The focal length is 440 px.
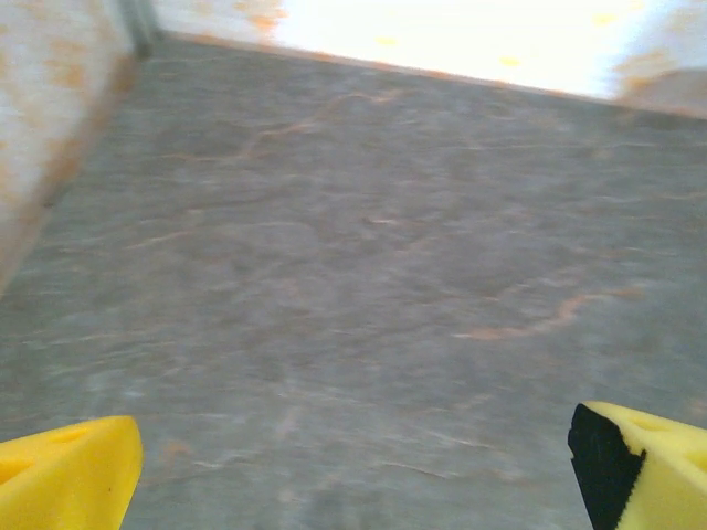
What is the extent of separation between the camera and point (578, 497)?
28.9 cm

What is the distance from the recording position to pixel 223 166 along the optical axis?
1.368ft

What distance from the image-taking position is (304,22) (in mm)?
490

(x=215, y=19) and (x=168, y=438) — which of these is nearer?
(x=168, y=438)

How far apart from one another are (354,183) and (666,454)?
0.366 metres

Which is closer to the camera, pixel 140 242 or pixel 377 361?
pixel 377 361

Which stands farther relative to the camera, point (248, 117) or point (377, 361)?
point (248, 117)

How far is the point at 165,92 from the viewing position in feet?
1.528

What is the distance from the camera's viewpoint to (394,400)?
315mm

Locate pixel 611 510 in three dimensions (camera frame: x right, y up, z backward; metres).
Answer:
(0.048, -0.045, -0.079)

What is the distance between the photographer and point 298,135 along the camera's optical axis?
1.453ft

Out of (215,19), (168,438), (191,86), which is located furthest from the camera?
(215,19)

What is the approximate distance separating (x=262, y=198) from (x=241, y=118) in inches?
4.30

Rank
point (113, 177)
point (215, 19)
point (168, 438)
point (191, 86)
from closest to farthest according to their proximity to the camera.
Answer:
point (168, 438) → point (113, 177) → point (191, 86) → point (215, 19)

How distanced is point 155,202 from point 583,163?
42.4 centimetres

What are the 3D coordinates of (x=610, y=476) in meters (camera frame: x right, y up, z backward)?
(0.049, -0.039, -0.080)

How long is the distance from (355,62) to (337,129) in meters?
0.116

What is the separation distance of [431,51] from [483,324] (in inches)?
12.78

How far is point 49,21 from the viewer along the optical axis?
0.400m

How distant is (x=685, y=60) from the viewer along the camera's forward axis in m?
0.453

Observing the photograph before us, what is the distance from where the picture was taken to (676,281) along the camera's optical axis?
37.9cm

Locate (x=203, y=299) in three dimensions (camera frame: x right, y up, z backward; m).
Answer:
(-0.115, -0.027, -0.346)

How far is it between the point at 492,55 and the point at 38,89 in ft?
1.523
